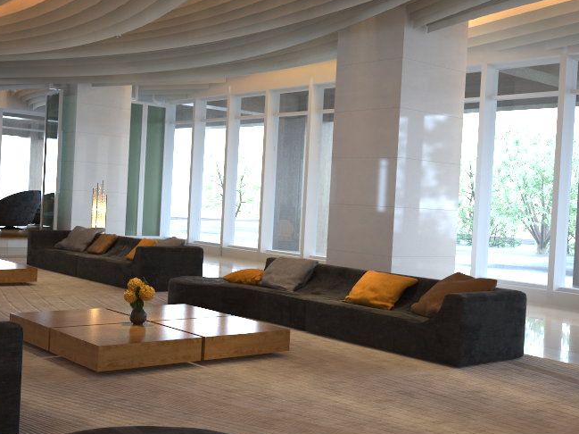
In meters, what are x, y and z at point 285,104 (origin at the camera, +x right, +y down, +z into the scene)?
(-0.06, -2.27, 16.01)

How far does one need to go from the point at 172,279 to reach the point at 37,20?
5.97 metres

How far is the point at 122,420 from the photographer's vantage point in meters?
4.36

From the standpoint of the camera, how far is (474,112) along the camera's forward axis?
1224 cm

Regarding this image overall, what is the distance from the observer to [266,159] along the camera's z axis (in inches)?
635

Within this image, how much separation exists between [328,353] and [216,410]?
2035mm

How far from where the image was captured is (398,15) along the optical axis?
9.90 metres

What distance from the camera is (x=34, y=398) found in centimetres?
476

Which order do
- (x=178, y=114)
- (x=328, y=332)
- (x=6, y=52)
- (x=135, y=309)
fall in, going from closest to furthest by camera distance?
(x=135, y=309), (x=328, y=332), (x=6, y=52), (x=178, y=114)

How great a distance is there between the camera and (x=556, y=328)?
28.2ft

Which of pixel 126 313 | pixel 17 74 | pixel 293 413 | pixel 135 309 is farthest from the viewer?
pixel 17 74

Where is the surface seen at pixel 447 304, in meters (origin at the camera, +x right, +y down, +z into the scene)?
(1.24, 0.69, 6.14)

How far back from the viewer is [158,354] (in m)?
5.59

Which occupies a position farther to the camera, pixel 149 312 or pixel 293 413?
pixel 149 312

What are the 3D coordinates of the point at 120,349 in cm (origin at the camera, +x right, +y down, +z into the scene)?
(-112, 89, 541)

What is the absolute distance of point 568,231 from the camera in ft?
35.6

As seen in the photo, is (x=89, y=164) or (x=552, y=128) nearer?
(x=552, y=128)

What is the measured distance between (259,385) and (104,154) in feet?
43.7

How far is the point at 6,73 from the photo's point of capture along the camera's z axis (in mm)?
16928

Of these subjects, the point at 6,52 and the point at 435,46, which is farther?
the point at 6,52

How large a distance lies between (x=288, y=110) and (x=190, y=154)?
3730 millimetres

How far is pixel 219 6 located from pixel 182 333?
20.5 feet

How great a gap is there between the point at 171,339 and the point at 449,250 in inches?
227
